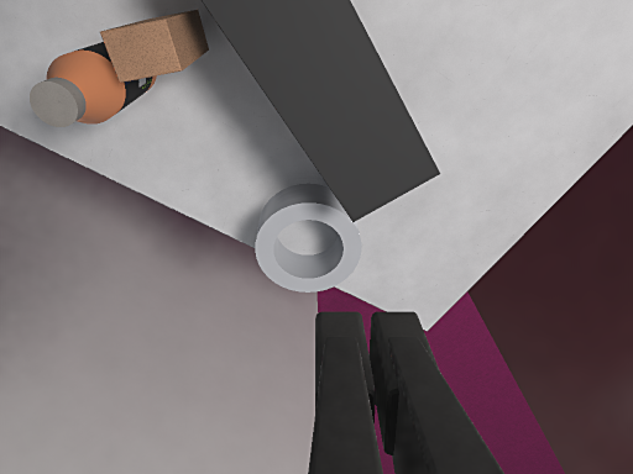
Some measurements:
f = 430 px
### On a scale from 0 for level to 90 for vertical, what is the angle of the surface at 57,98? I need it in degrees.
0 degrees

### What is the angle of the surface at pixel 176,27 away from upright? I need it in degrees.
0 degrees

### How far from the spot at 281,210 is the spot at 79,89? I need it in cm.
20.6 centimeters

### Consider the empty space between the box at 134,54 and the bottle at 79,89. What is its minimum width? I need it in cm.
0.6 centimeters

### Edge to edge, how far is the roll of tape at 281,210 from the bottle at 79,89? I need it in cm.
16.4 centimeters

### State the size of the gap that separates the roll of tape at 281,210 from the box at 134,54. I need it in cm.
15.8 centimeters

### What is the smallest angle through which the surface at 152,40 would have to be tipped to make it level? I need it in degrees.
0 degrees

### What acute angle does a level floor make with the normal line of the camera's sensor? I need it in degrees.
59 degrees

